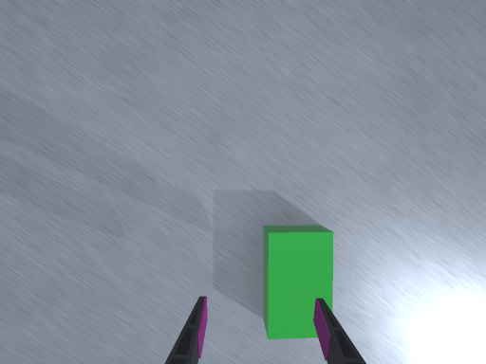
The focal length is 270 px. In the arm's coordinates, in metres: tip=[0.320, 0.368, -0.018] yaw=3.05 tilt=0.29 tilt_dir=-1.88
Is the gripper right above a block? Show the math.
Block: at (295, 279)
Going straight down, the gripper lands at: (253, 279)
Error right in the picture ≈ 0.024 m
Error up in the picture ≈ 0.010 m
Picture right, in the arm's axes = (cos(yaw), sin(yaw)) = (cos(3.05), sin(3.05)) = (-0.996, 0.091)
Picture up, in the arm's axes = (-sin(yaw), cos(yaw)) = (-0.091, -0.996)
Move = error right × picture right + error up × picture up = 0.024 × (-0.996, 0.091) + 0.010 × (-0.091, -0.996) = (-0.025, -0.008) m
New position = tip + move = (0.320, 0.368) + (-0.025, -0.008) = (0.295, 0.360) m
Distance to move = √((-0.025)² + (-0.008)²) = 0.026 m
Lined up (within 0.02 m)? 0.026 ≥ 0.02, so no
